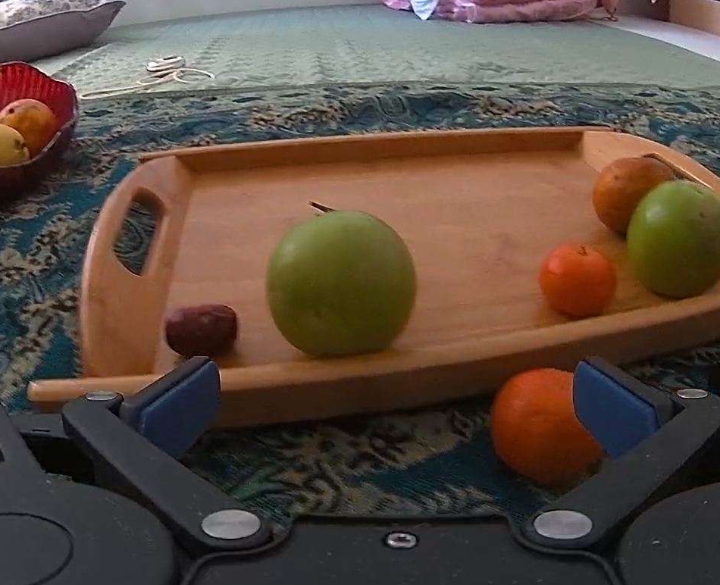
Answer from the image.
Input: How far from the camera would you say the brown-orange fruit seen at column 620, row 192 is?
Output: about 28.3 centimetres
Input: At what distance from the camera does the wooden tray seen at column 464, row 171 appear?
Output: about 39.3 centimetres
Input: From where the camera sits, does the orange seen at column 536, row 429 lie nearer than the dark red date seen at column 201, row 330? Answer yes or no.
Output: yes
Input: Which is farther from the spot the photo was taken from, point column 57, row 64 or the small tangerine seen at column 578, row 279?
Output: point column 57, row 64
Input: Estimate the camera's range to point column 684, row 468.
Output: about 7.2 centimetres
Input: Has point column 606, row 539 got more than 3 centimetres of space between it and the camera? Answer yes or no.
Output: yes
